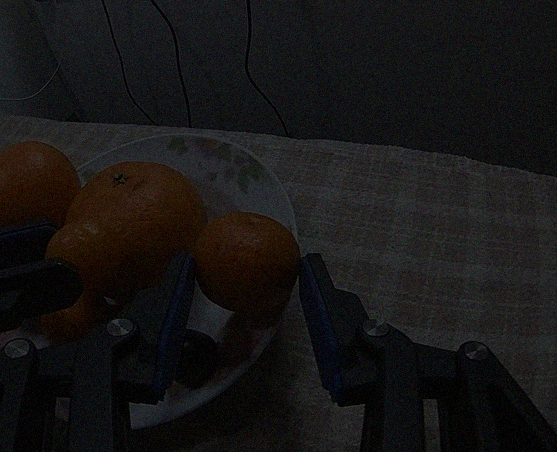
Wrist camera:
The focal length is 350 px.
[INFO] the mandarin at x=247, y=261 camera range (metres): 0.11
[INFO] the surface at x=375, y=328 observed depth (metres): 0.08
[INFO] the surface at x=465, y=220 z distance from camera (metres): 0.18
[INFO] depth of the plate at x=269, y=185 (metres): 0.18
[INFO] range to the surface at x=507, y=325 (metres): 0.14
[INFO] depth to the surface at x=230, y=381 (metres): 0.12
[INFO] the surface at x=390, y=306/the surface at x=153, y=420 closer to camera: surface at x=153, y=420
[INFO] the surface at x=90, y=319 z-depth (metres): 0.14
